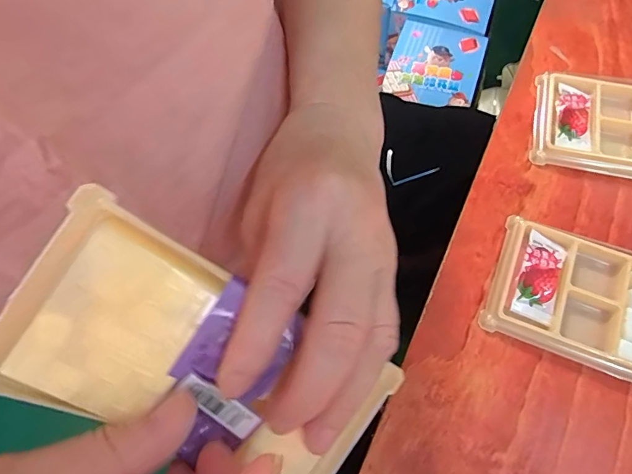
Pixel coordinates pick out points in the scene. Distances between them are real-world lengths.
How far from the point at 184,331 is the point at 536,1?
4.802 feet

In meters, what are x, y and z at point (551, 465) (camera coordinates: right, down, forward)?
(0.131, 0.127, 0.225)

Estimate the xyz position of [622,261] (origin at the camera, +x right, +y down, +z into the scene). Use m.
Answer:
(0.195, 0.016, 0.253)

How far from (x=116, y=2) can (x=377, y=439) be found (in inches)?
9.49

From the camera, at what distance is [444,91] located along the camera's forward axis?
0.656 meters

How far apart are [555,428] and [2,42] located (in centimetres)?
30.4

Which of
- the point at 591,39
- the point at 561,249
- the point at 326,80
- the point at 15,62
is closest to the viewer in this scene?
the point at 15,62

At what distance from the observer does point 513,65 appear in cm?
112.1

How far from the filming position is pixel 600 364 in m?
0.233

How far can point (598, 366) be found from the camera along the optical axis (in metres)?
0.235

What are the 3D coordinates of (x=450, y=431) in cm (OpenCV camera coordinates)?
(7.8, 11.2, 23.7)

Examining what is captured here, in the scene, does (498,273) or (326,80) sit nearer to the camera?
(326,80)

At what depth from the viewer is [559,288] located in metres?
0.249

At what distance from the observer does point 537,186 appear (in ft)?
0.945

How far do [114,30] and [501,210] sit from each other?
9.54 inches

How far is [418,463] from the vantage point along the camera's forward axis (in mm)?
233

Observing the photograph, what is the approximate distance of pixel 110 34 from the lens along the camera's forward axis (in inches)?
6.38

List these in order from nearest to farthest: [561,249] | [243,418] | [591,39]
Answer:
[243,418] → [561,249] → [591,39]

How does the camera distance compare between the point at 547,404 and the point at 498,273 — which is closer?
the point at 547,404

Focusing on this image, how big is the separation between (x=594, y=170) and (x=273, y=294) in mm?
259

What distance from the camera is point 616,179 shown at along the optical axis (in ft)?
0.924

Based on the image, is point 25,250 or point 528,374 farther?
point 528,374

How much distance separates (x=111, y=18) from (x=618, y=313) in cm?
29.4
